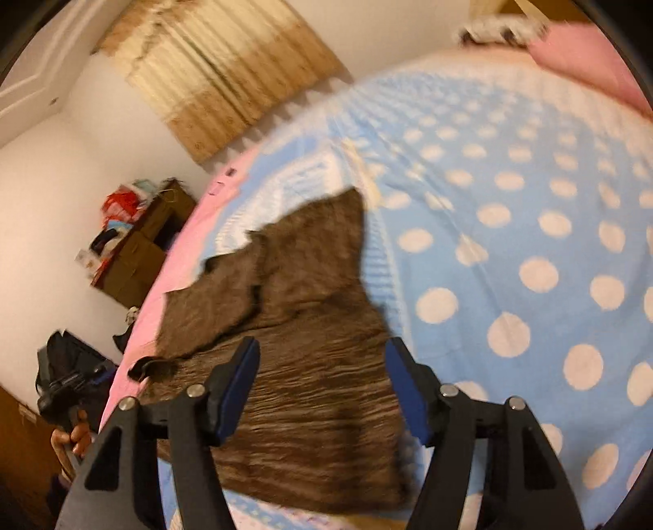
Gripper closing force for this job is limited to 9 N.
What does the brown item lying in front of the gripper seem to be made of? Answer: Soft fabric
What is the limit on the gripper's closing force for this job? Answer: 9 N
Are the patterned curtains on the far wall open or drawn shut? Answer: Drawn shut
Which of the two, point (x=509, y=402) or the small brown garment at (x=310, y=391), is further from the camera? Answer: The small brown garment at (x=310, y=391).
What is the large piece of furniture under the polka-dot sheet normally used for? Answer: It is normally used for sleeping or resting on.
